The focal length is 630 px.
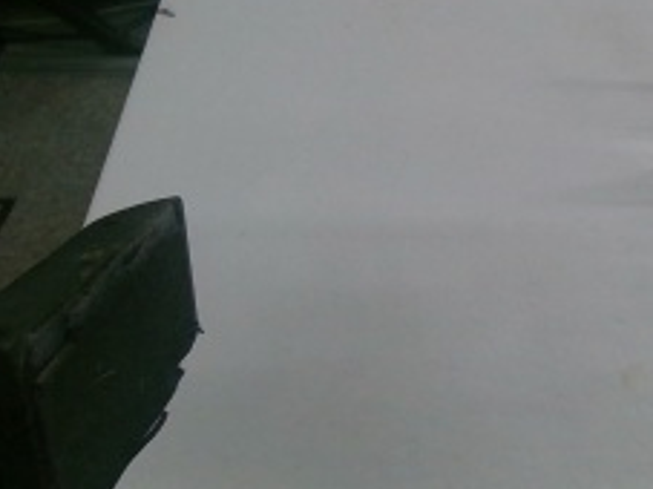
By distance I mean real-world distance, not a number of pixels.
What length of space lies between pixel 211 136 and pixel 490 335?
0.118 metres

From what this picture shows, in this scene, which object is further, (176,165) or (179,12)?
(179,12)

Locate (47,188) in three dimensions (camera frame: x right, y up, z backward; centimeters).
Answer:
(-48.1, 10.0, -116.7)

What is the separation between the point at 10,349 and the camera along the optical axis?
0.062 meters

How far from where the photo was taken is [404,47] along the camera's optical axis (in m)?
0.255

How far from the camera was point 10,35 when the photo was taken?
1387 mm

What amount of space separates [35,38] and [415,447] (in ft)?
4.855

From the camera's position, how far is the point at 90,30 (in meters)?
1.315

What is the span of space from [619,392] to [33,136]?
50.32 inches

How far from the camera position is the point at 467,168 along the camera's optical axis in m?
0.212

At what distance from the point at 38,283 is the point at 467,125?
0.181m

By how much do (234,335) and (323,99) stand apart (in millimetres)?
103

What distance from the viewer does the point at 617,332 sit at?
171 mm

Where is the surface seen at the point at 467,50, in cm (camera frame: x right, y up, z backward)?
(5.9, 8.2, -25.4)

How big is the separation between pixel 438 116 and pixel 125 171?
0.110 meters

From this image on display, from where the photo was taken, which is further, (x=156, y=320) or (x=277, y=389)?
(x=277, y=389)

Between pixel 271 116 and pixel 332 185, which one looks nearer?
pixel 332 185

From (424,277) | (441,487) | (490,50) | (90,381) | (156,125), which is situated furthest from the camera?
(490,50)

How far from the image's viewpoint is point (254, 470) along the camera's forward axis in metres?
0.152

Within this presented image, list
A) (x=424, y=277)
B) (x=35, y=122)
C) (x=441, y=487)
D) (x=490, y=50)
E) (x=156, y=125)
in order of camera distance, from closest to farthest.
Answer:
1. (x=441, y=487)
2. (x=424, y=277)
3. (x=156, y=125)
4. (x=490, y=50)
5. (x=35, y=122)

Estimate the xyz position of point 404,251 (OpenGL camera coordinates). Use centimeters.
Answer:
(2.4, -0.2, -19.1)

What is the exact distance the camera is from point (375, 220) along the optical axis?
0.199 meters

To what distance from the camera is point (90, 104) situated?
4.274 feet
